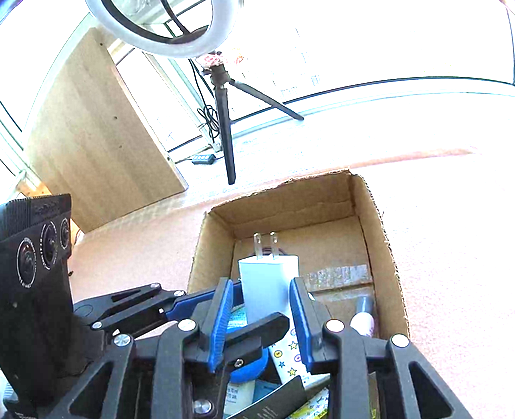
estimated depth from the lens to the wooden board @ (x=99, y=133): 14.0in
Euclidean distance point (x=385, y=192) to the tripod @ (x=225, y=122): 10.0in
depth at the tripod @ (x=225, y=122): 13.0in
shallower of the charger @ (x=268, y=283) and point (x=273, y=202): the charger @ (x=268, y=283)
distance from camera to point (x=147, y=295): 5.3in
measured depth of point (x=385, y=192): 9.1in
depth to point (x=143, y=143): 14.3in
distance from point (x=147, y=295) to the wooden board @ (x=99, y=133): 15.9in
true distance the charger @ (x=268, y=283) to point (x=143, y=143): 14.6in
